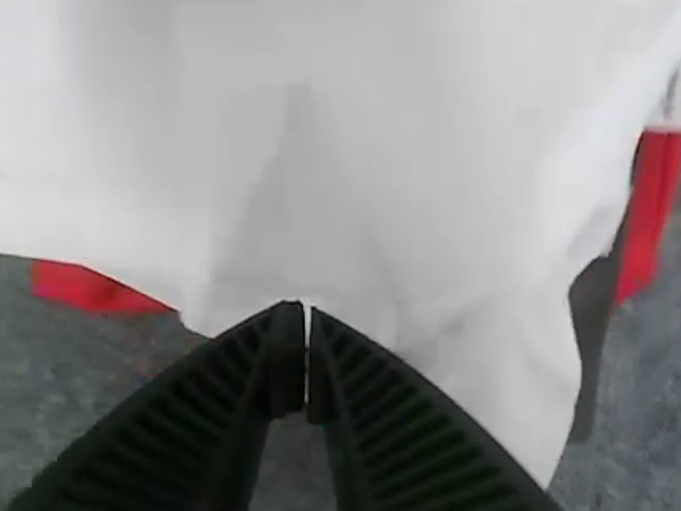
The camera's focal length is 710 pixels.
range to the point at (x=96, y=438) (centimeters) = 9.7
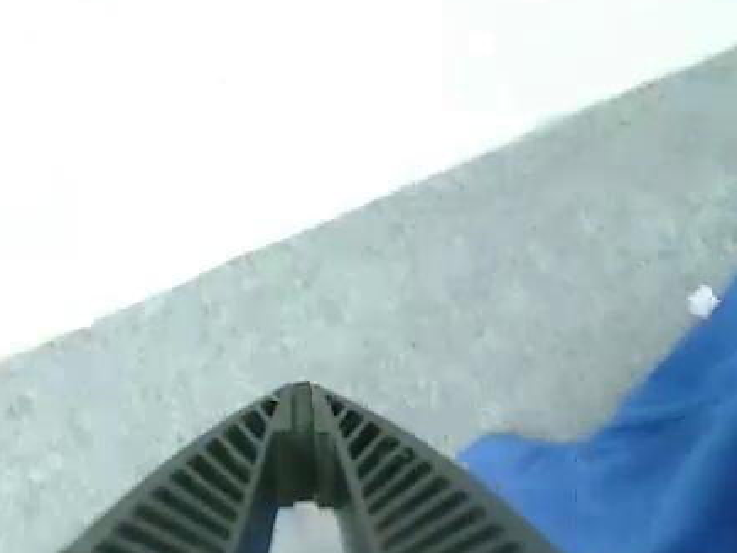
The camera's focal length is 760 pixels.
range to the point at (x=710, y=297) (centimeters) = 42.0
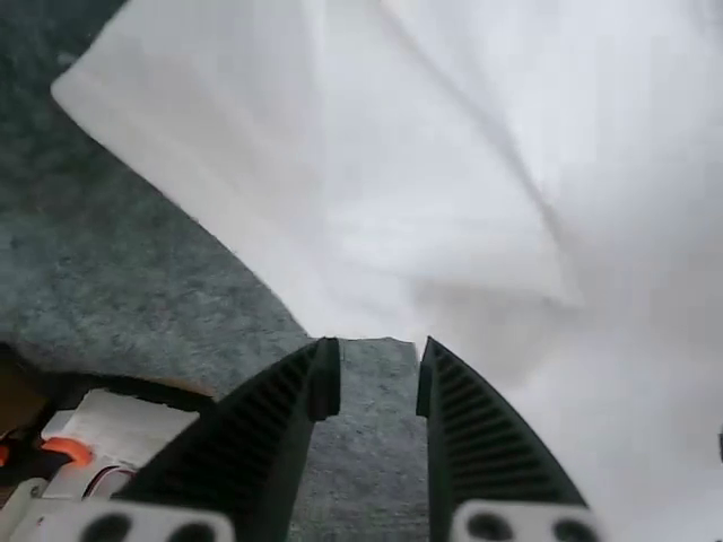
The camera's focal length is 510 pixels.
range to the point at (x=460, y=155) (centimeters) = 13.1
